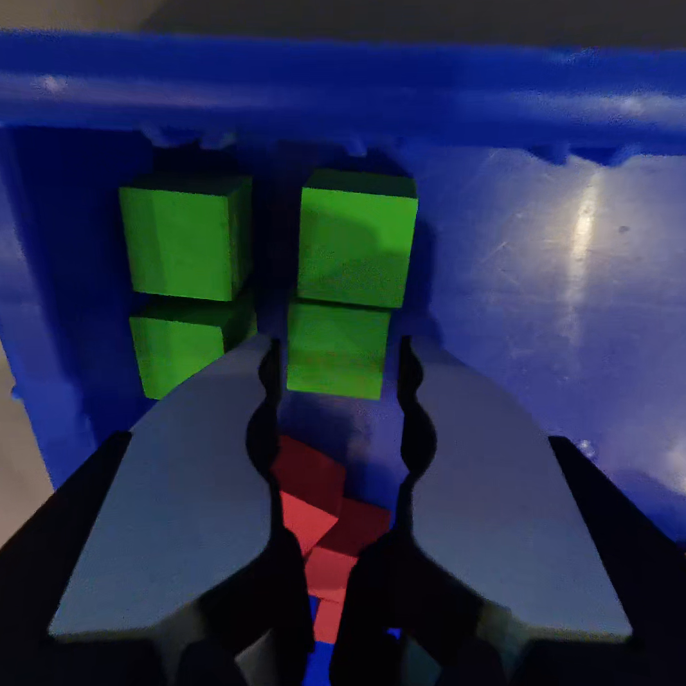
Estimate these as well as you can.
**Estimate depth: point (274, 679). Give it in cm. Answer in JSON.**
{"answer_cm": 9}

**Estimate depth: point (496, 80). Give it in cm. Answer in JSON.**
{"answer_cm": 5}

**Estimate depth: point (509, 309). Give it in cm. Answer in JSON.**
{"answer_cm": 15}

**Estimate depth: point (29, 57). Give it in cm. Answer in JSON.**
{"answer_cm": 4}

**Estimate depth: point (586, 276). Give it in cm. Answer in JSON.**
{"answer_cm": 14}

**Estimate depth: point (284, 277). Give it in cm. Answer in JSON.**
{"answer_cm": 15}

